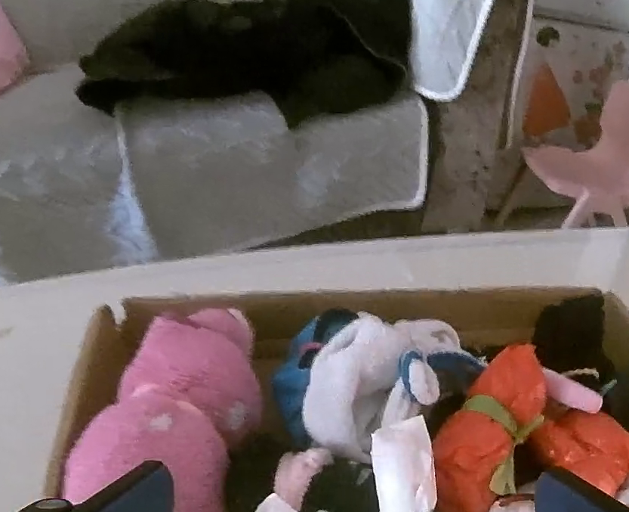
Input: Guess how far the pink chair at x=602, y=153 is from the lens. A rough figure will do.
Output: 1348 mm
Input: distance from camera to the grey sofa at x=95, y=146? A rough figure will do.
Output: 985 mm
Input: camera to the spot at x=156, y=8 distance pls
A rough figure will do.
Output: 1086 mm
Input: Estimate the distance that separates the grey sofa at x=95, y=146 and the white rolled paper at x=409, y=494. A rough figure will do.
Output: 952 mm
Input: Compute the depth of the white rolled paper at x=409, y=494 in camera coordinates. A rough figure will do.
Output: 193 mm
